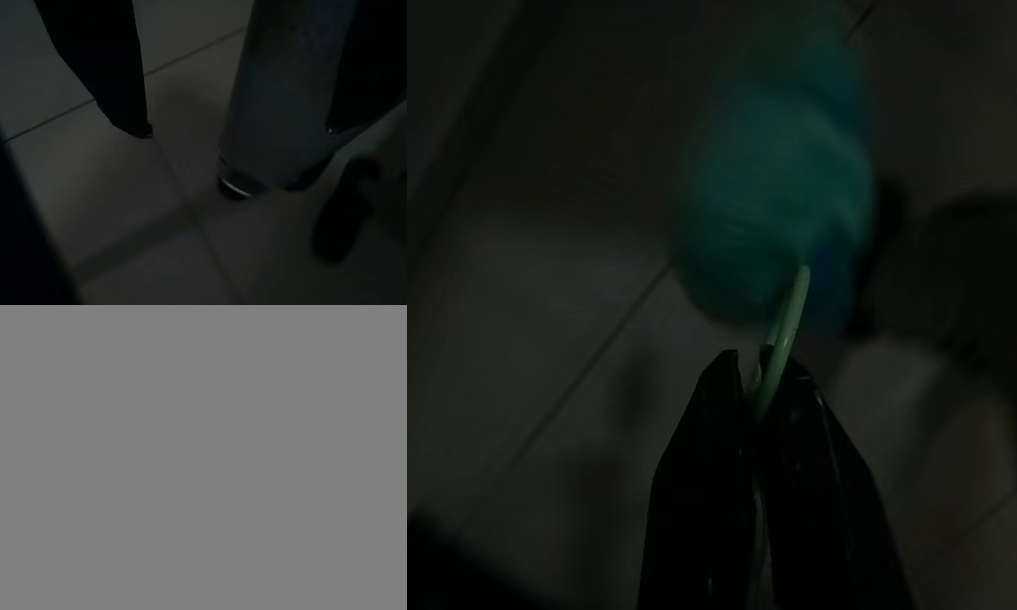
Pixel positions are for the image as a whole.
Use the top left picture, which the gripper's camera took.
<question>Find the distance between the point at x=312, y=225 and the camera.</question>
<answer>54.3cm</answer>
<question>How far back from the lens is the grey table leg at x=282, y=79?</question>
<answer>12.9cm</answer>
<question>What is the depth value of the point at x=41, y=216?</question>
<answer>56.2cm</answer>
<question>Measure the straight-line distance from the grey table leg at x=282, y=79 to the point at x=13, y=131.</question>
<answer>58.4cm</answer>
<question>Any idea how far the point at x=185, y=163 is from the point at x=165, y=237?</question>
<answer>12.5cm</answer>
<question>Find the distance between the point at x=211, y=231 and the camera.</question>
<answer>55.0cm</answer>
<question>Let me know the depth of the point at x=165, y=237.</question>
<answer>54.9cm</answer>
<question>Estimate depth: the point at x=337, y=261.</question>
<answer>52.9cm</answer>
